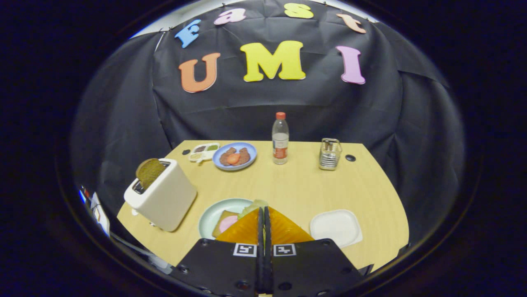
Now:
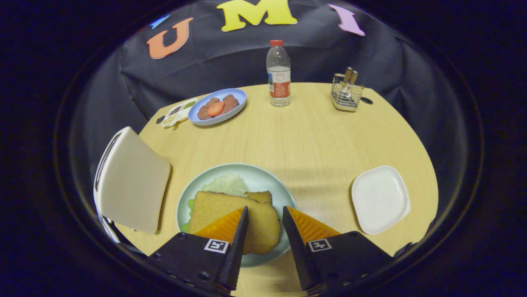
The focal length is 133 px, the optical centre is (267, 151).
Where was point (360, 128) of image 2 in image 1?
[335, 182]
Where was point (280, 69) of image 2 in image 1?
[281, 137]
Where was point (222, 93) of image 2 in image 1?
[239, 145]
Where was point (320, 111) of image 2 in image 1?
[307, 169]
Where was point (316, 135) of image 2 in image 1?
[298, 187]
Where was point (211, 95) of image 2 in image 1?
[230, 145]
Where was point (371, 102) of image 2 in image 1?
[354, 159]
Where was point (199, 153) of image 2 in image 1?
[218, 188]
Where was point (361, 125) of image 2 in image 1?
[337, 179]
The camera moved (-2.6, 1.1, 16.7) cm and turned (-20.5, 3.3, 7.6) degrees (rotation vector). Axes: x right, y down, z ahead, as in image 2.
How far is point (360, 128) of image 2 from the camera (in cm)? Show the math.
Same point in image 1: (335, 182)
Lens distortion: too large to triangulate
Depth ≈ 29.5 cm
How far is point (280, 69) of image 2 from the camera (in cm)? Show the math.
Same point in image 1: (281, 137)
Lens distortion: too large to triangulate
Depth ≈ 26.8 cm
